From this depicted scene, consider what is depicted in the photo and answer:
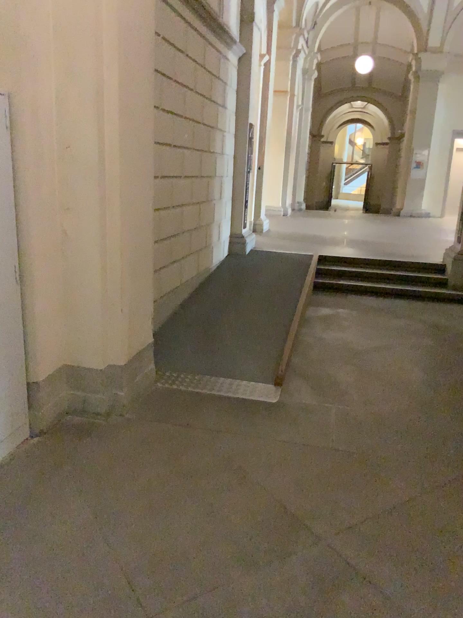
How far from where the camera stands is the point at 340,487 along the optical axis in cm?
266

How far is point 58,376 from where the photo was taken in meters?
3.12

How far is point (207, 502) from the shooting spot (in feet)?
8.21

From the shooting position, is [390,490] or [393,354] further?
[393,354]

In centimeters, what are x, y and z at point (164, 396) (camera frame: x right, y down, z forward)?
(-48, 67, 367)

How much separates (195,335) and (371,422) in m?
1.83

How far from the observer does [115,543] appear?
2.19 m

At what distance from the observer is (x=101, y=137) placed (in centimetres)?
290

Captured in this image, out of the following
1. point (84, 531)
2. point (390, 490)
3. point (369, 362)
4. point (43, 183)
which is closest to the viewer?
point (84, 531)

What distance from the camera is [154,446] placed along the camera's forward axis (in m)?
2.97

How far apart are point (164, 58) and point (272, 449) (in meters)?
3.38

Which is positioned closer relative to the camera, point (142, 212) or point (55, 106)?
point (55, 106)

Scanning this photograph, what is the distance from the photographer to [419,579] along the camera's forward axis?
2094mm

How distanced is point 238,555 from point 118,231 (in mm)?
1922

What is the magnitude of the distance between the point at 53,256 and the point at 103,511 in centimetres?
146

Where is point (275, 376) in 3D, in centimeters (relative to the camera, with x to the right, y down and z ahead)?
(34, 58, 398)

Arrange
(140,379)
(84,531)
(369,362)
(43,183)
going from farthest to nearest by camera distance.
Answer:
1. (369,362)
2. (140,379)
3. (43,183)
4. (84,531)

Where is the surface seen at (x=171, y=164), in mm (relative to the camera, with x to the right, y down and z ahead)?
(-551, -1281, 4762)

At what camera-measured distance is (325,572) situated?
2.11 metres

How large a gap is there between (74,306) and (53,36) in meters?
1.48

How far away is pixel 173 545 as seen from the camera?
7.23 ft

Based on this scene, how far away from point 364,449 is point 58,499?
173cm

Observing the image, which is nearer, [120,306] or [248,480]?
[248,480]
